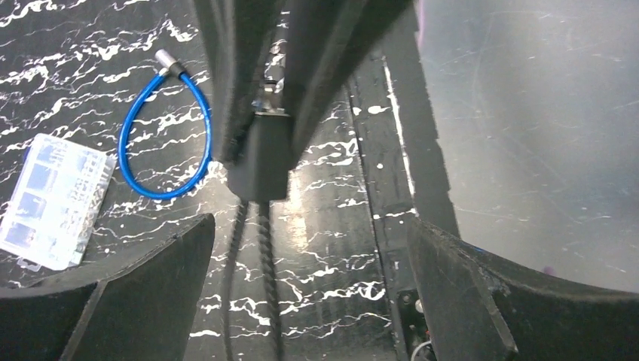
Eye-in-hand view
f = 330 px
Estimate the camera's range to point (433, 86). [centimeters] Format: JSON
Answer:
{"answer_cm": 50.3}
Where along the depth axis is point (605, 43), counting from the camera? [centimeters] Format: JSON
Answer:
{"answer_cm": 47.7}
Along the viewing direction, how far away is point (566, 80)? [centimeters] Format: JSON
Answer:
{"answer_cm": 47.8}
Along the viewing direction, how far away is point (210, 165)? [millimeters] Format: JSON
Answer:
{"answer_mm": 539}
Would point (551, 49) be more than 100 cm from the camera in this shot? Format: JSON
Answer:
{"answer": false}
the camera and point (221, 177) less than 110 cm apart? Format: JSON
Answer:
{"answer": true}
